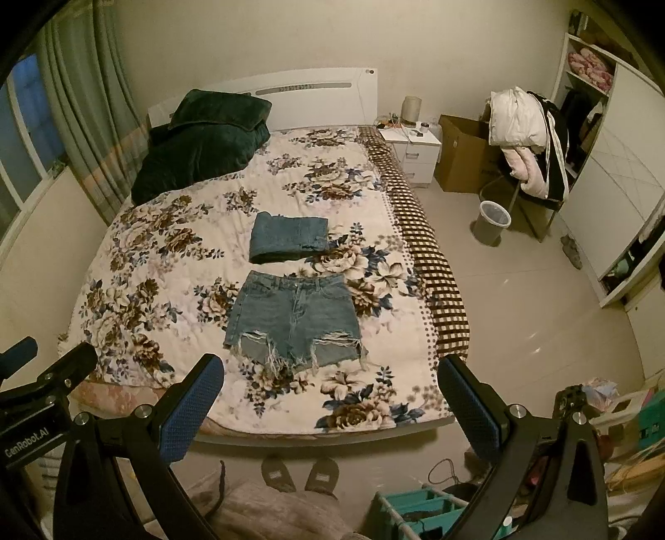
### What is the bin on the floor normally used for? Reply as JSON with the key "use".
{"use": "holding rubbish"}

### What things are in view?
In view are a bed, denim shorts, a folded denim item, dark green bedding, a nightstand, a bin, a cardboard box, a chair piled with clothes, a wardrobe, curtains and robot grippers.

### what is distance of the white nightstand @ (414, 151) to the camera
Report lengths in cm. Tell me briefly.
167.3 centimetres or so.

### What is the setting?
It is a bedroom with a pale, shiny floor.

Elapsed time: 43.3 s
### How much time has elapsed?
The elapsed time is 43.3 s.

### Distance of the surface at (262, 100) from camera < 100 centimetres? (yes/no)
no

